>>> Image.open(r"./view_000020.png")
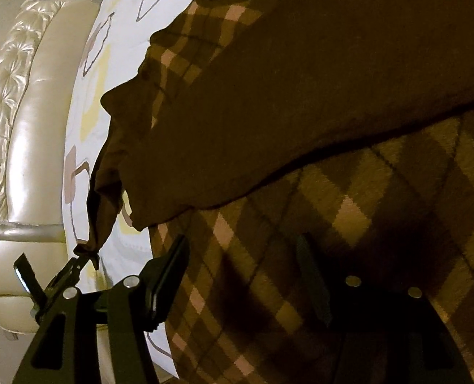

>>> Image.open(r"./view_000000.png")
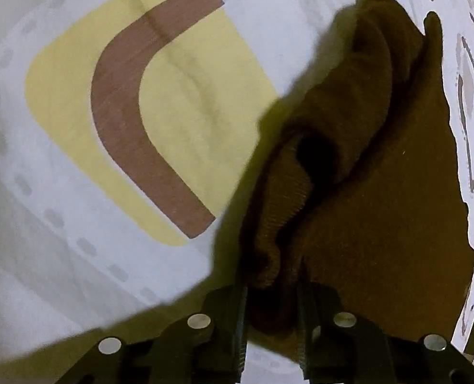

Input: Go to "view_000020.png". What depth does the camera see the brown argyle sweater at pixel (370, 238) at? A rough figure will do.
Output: 9 cm.
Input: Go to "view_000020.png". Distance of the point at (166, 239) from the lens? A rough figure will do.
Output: 20 cm.
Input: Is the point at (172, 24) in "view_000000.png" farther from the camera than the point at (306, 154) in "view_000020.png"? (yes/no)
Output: No.
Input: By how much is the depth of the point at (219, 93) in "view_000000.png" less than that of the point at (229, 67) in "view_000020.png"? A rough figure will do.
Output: 5 cm.
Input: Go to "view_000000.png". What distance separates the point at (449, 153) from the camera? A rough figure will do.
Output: 22 cm.
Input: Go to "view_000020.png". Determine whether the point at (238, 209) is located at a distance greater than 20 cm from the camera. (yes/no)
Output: No.
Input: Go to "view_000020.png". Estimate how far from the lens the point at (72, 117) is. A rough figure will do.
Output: 60 cm.
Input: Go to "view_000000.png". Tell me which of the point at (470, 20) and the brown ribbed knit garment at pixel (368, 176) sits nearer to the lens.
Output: The brown ribbed knit garment at pixel (368, 176).
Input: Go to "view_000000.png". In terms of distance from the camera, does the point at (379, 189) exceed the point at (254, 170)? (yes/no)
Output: Yes.
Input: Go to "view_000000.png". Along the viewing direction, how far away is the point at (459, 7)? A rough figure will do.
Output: 39 cm.
